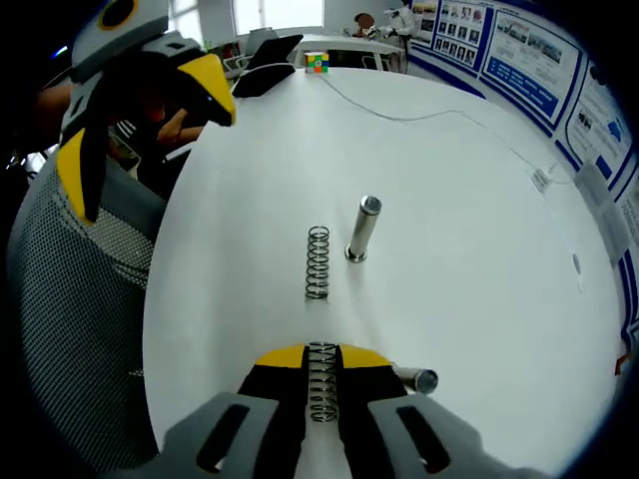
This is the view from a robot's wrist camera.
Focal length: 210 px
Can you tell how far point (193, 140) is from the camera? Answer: 562 mm
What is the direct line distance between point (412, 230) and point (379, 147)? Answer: 121 mm
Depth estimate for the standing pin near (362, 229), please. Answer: 120 mm
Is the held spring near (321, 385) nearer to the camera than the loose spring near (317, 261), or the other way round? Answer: the held spring
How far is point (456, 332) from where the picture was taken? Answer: 126 mm
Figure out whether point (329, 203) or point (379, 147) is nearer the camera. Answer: point (329, 203)
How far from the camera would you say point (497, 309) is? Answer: 132 mm
